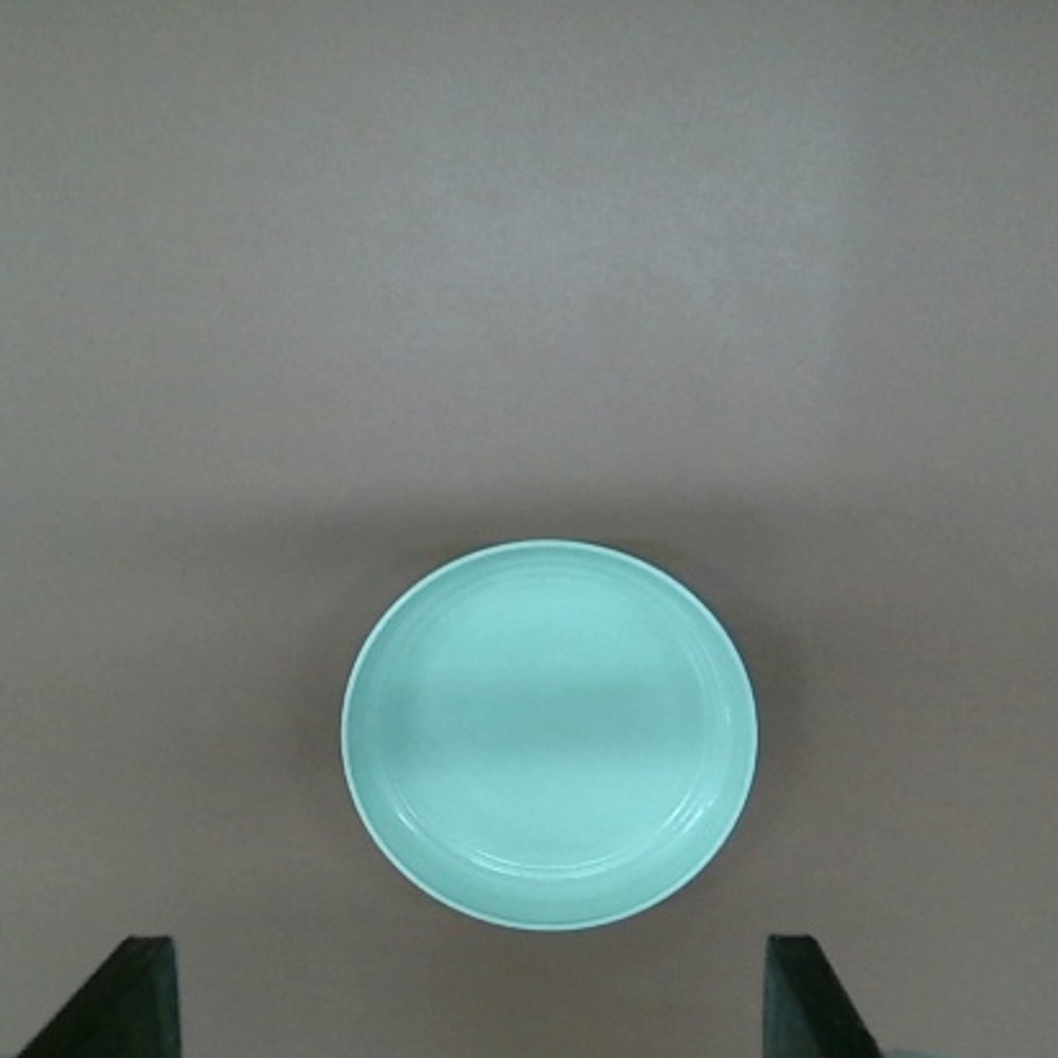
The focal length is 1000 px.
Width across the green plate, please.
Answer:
197mm
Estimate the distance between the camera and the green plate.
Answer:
493mm
